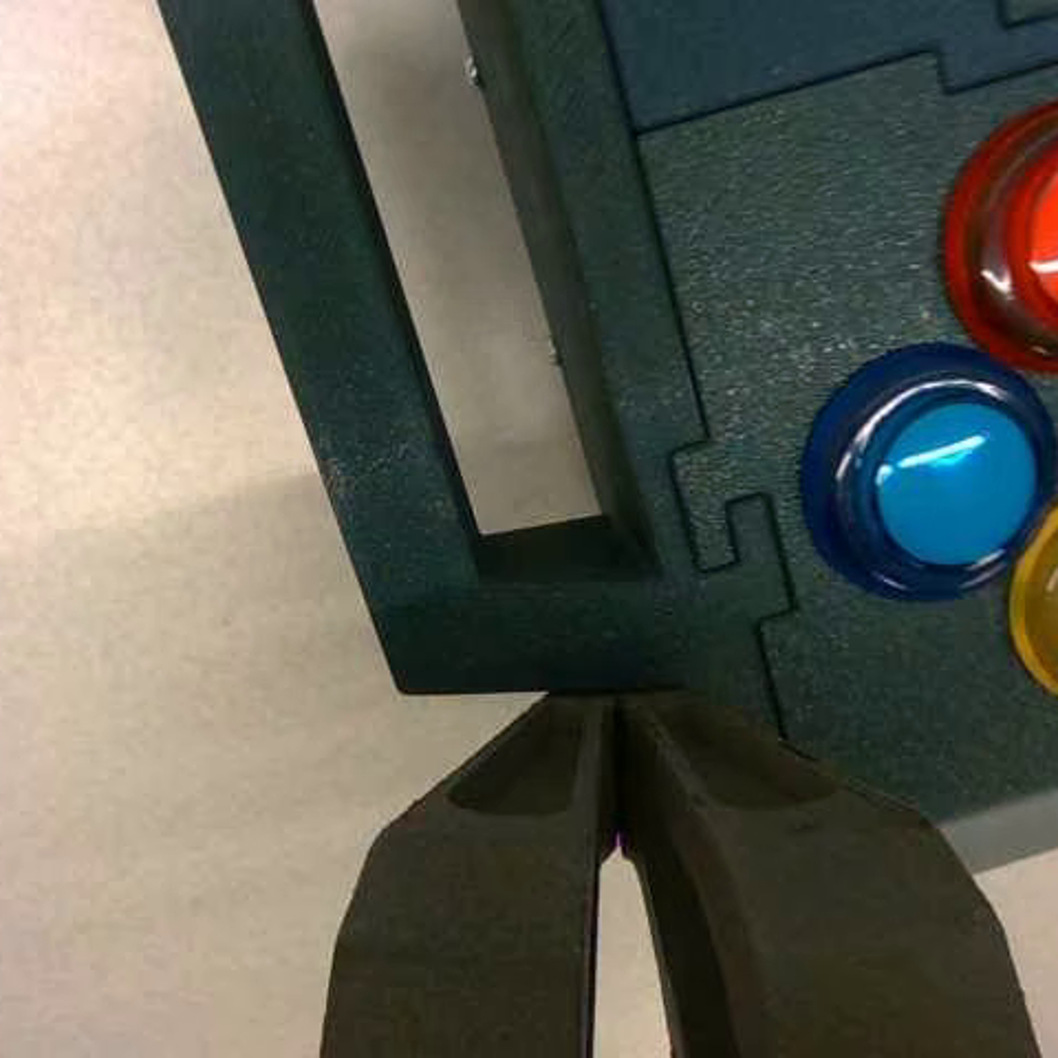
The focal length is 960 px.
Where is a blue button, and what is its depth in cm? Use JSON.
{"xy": [955, 479], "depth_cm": 11.4}
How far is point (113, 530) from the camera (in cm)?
20.0
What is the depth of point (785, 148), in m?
0.111
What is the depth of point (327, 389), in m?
0.113
